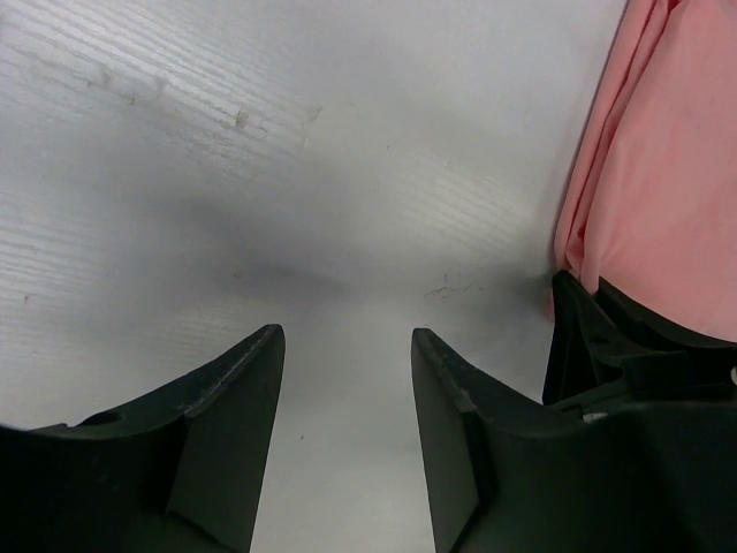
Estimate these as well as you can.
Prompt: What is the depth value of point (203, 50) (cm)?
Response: approximately 15.8 centimetres

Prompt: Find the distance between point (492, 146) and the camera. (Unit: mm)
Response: approximately 220 millimetres

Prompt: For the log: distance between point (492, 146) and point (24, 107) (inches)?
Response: approximately 7.4 inches

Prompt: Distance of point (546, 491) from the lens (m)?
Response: approximately 0.050 metres

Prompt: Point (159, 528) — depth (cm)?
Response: approximately 6.5 centimetres

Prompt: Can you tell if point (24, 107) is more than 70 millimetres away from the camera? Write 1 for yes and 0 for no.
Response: 1

